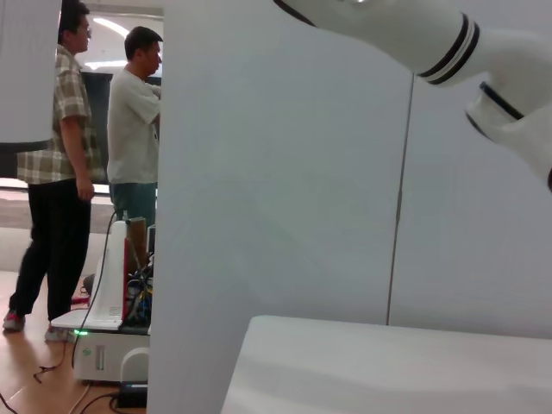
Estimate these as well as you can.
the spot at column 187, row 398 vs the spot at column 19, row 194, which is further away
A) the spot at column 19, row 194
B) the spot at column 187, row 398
A
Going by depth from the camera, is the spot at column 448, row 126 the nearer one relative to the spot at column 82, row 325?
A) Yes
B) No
A
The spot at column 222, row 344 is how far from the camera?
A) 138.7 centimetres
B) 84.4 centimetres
B
